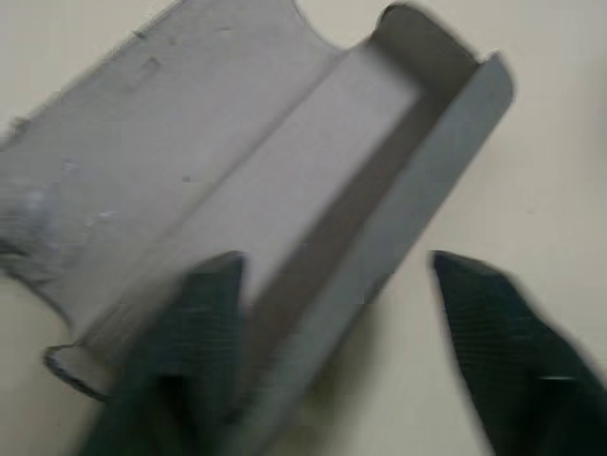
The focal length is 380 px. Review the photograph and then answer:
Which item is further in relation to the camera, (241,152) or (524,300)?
(241,152)

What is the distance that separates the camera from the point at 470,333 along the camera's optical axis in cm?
8.1

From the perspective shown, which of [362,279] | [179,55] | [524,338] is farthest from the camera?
[179,55]

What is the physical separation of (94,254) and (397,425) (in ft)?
0.311

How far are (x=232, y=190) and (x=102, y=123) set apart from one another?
0.139 ft

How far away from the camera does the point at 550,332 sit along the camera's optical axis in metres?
0.066

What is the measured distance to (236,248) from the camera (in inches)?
4.47

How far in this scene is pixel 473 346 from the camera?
79 millimetres

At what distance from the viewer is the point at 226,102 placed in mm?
128

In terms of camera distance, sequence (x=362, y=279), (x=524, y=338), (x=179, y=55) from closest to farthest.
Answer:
(x=524, y=338) → (x=362, y=279) → (x=179, y=55)

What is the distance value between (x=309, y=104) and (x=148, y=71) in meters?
0.054

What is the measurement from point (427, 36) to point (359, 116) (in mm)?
34

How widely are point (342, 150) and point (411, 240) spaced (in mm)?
44

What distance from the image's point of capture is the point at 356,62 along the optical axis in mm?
140

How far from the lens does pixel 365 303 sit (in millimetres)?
91

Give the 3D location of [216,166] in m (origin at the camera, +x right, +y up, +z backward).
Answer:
(-0.029, 0.021, -0.122)

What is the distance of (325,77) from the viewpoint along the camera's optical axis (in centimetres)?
14.1

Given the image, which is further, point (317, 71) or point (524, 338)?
point (317, 71)

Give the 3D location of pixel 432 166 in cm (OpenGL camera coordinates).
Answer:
(3.6, 1.8, -10.6)

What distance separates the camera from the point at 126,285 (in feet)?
0.330

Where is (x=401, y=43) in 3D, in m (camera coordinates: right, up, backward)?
(0.035, 0.067, -0.133)

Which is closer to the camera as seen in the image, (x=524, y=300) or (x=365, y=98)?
(x=524, y=300)

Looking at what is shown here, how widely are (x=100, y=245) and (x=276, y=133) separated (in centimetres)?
6.6
